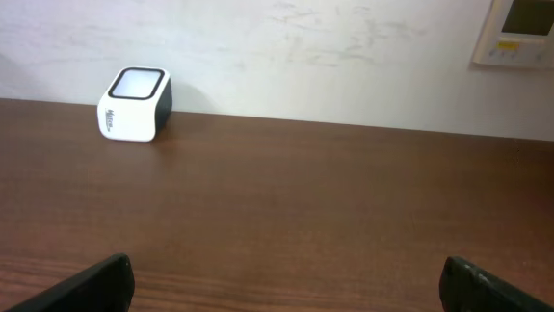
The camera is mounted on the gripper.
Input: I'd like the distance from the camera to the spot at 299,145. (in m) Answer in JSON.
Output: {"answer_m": 0.532}
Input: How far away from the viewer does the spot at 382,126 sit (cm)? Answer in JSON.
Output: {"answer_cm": 62.6}
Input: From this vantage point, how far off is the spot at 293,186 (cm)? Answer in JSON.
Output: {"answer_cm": 42.8}
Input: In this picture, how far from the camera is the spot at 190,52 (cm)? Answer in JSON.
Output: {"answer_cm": 57.8}
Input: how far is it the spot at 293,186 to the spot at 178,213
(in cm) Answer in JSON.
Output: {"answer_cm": 15.2}
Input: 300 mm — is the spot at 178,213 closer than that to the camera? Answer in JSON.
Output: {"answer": false}
